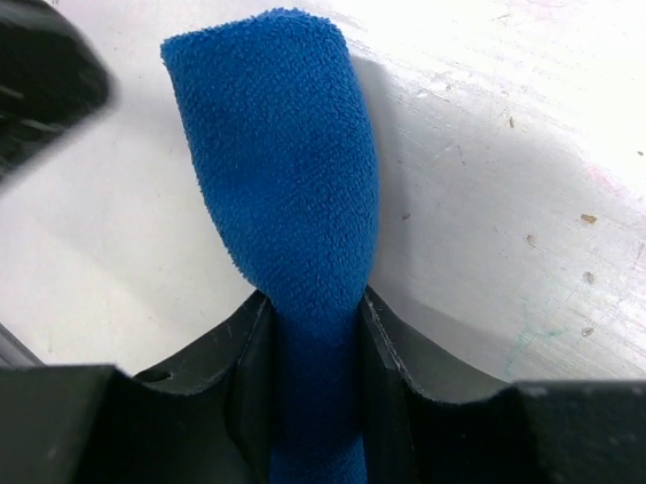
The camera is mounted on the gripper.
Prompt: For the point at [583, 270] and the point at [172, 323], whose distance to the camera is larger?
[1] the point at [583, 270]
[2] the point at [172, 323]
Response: 2

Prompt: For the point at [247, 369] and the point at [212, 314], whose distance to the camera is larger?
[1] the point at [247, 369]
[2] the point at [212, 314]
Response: 2

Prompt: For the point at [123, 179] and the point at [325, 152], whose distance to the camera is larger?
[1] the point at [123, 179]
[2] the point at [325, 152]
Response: 1

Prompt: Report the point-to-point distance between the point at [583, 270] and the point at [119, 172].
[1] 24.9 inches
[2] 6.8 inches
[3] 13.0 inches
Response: 2

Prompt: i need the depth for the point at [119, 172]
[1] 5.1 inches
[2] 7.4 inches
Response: 2

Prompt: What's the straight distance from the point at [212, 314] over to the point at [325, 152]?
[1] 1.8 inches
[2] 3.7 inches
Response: 2

